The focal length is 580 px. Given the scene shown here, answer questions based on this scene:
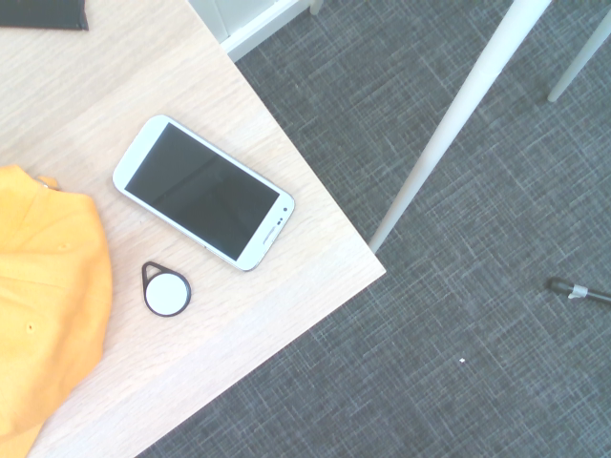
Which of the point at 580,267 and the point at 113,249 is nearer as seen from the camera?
the point at 113,249

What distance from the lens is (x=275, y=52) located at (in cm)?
127.1

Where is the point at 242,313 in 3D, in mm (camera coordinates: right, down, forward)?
(-53, 73, 471)

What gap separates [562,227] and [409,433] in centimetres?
53.4

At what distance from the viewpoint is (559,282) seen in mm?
1194

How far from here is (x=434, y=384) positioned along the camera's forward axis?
1.19 m

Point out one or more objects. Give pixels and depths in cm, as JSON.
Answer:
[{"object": "white phone", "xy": [202, 190], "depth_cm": 46.9}, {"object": "stand leg", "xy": [448, 129], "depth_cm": 56.6}, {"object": "cap", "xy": [49, 315], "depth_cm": 40.1}, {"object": "round key fob", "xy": [167, 289], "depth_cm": 46.9}]

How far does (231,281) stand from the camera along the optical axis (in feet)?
1.55

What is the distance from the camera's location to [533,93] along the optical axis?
124.1cm

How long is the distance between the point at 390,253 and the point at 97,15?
850 millimetres

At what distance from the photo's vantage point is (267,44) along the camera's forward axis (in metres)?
1.27

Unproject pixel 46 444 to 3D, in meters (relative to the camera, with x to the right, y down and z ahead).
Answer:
(-0.207, 0.176, 0.464)

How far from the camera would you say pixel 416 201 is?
1226mm

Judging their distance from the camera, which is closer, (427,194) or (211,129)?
(211,129)

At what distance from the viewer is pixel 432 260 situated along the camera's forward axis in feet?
4.00

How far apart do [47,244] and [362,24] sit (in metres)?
1.01

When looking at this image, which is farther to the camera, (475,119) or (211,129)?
(475,119)

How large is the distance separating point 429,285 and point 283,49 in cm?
60.1
